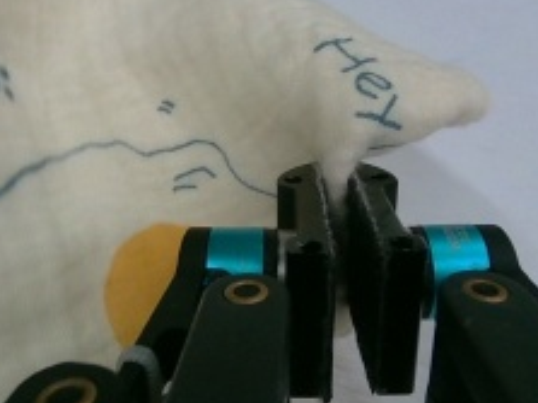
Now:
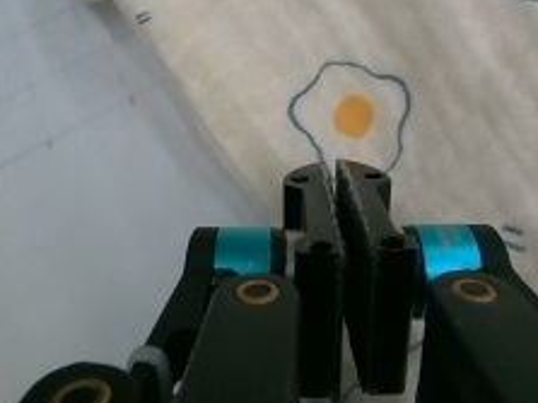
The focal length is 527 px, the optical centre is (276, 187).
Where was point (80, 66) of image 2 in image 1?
out of view
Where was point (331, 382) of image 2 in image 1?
on the gripper
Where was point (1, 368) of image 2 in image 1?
out of view
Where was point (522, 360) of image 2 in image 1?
on the gripper
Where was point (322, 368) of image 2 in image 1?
on the gripper
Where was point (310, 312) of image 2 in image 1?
on the gripper
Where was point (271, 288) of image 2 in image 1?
on the gripper
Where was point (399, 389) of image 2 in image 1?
on the gripper
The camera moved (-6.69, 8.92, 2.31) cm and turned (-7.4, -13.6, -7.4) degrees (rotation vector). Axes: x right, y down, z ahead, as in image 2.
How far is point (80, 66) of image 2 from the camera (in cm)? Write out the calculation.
Match in image 1: out of view, so can't triangulate
Estimated depth ≈ 14.1 cm
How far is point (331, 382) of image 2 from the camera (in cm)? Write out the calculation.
Match in image 1: it moves with the camera, so can't triangulate
Estimated depth ≈ 8.2 cm
